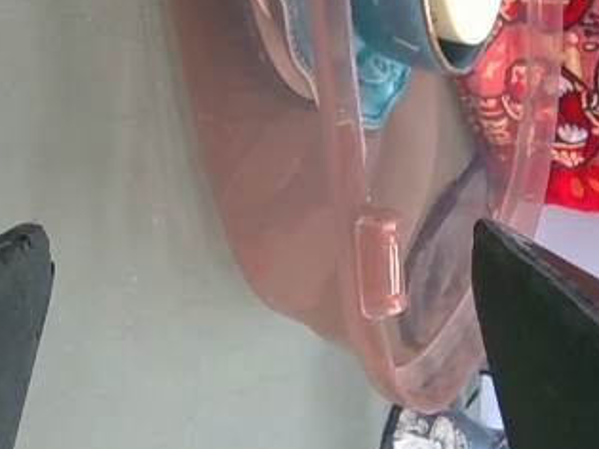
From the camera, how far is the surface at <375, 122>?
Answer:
16.7 inches
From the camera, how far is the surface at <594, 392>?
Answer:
3.8 inches
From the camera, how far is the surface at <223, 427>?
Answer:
16.1 inches
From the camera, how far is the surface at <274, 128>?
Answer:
15.5 inches
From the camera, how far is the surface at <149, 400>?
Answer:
13.8 inches
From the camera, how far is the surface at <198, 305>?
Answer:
14.8 inches
